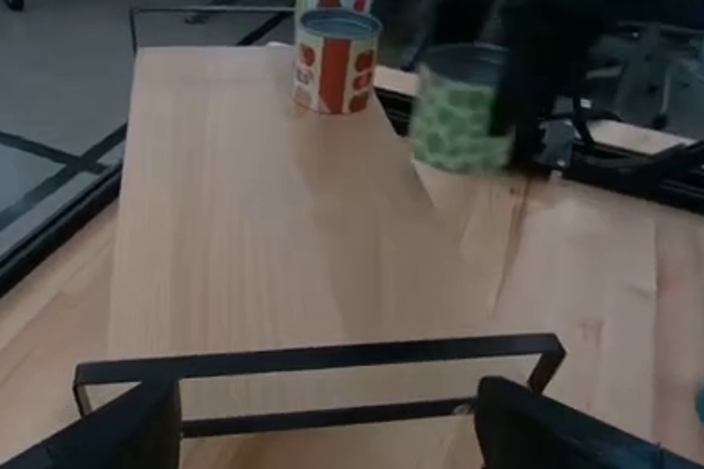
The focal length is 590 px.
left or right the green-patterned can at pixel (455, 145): Right.
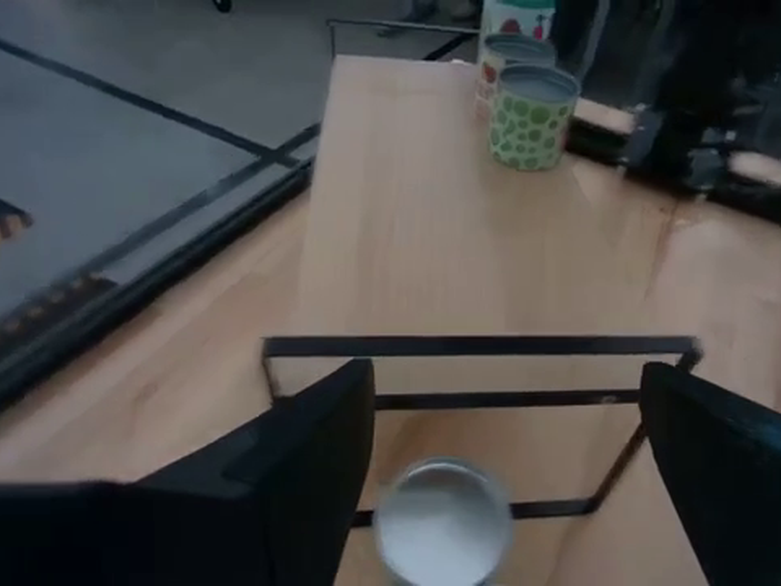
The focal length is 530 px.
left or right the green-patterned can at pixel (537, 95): Right.
